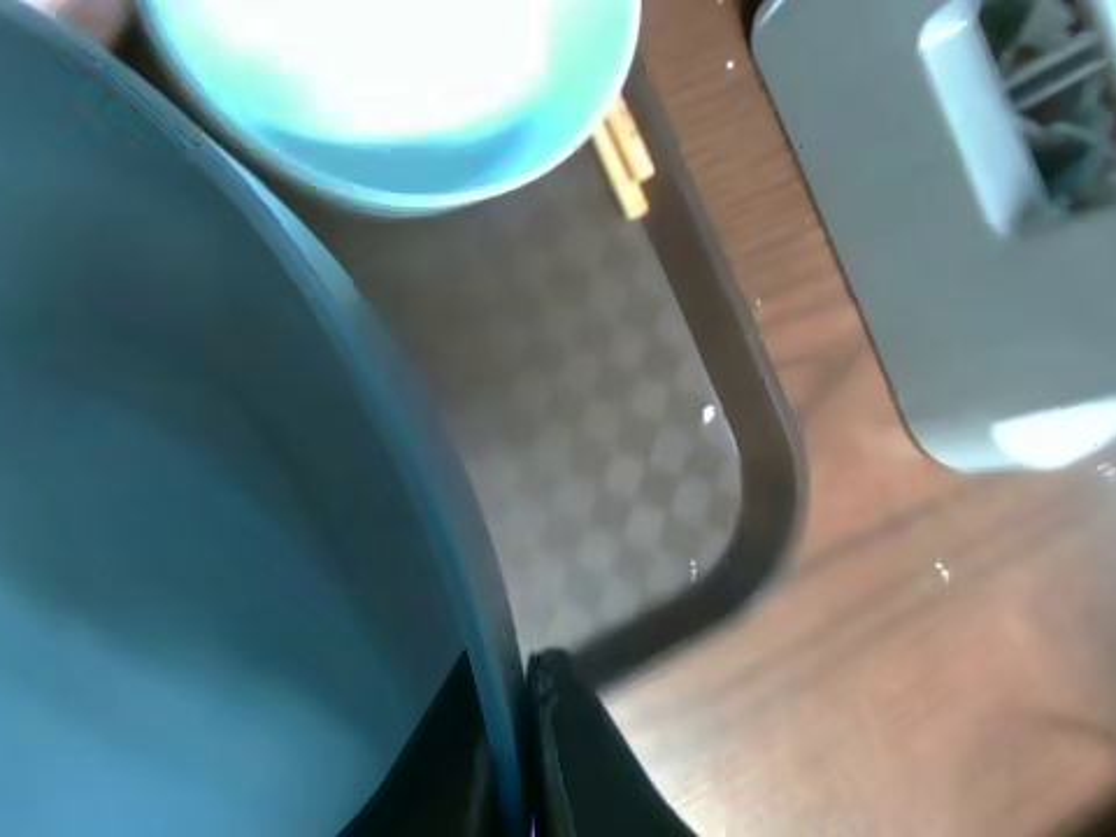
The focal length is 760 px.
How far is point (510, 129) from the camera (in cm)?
22.2
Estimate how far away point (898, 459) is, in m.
0.256
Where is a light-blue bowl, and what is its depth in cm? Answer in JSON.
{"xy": [396, 149], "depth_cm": 22.4}
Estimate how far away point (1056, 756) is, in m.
0.264
